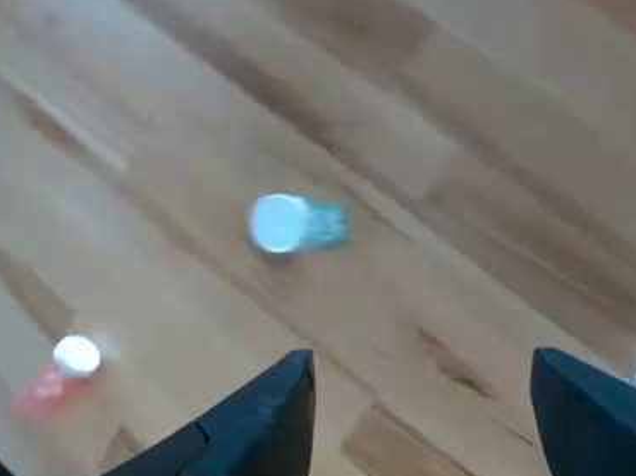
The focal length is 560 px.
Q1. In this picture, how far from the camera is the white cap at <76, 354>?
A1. 34.6 centimeters.

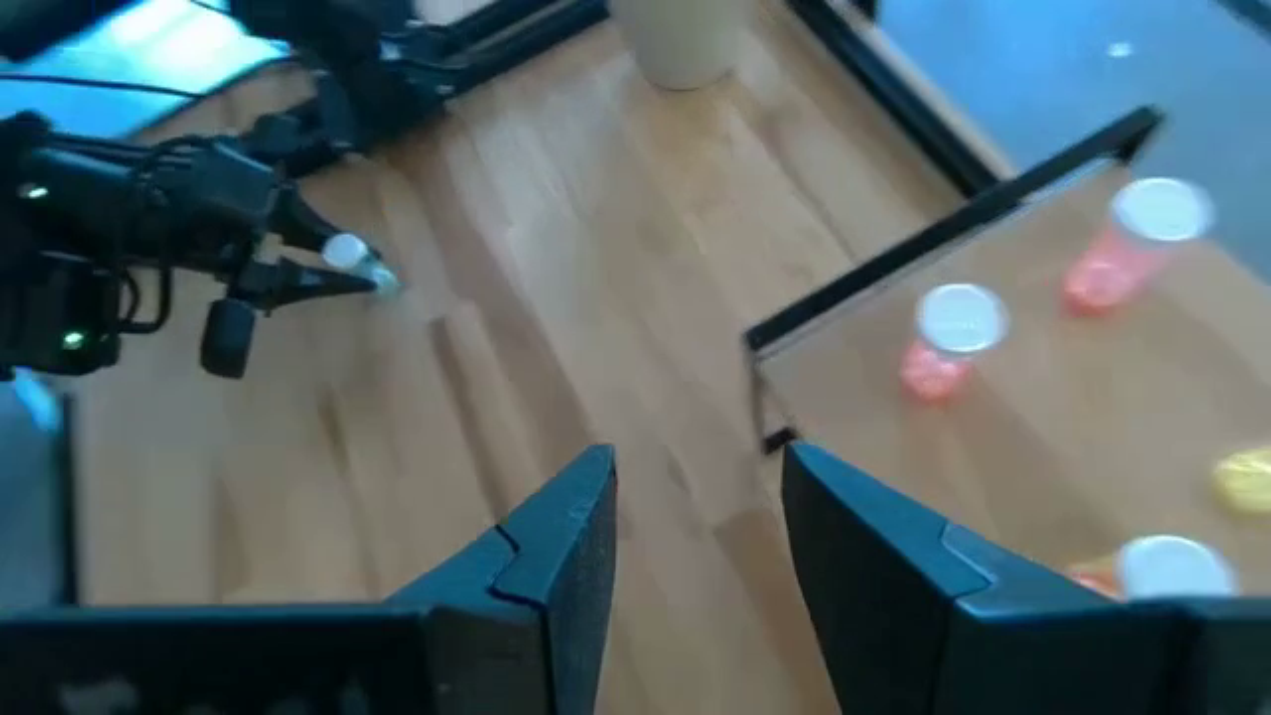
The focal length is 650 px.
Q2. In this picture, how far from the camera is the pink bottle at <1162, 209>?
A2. 22.1 centimeters.

